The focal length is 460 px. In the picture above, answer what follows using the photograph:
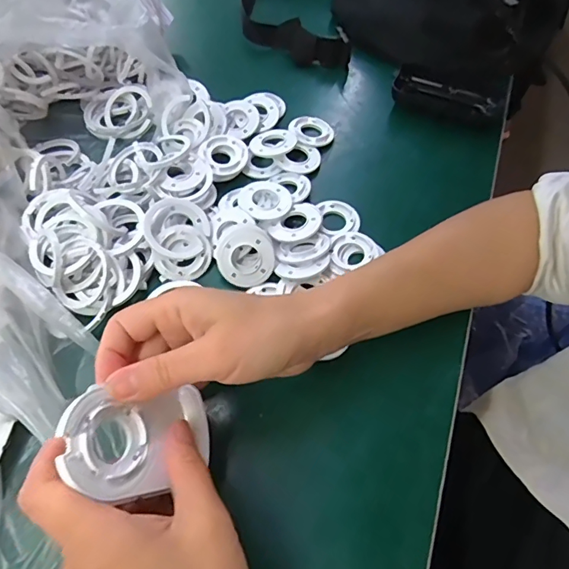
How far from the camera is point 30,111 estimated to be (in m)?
0.458

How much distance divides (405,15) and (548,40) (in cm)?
17.4

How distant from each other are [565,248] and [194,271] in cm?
27.1

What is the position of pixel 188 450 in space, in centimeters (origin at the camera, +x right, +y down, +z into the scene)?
(-5.0, 8.7, 25.2)

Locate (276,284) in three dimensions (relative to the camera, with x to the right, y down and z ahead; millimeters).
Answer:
(-5, -1, 356)

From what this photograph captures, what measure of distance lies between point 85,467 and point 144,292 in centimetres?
16.2

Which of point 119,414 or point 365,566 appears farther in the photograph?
point 365,566

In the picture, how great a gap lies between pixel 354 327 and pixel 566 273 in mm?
166

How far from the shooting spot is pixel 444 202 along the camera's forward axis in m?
0.451

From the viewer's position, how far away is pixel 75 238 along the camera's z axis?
35.3 cm

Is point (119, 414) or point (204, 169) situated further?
point (204, 169)

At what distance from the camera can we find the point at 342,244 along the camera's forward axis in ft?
1.230

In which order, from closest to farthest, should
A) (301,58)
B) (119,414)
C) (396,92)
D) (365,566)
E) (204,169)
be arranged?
(119,414) < (365,566) < (204,169) < (396,92) < (301,58)

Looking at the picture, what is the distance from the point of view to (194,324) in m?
0.259

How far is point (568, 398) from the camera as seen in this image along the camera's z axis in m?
0.329

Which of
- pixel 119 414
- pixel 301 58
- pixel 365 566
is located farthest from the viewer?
pixel 301 58

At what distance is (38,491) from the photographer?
0.216m

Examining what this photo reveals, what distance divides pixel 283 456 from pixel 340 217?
201mm

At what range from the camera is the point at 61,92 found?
0.439 meters

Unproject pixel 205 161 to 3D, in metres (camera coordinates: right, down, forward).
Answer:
(-0.069, -0.109, 0.404)

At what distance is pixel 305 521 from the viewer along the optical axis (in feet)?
0.935

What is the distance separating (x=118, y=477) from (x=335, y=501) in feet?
0.423
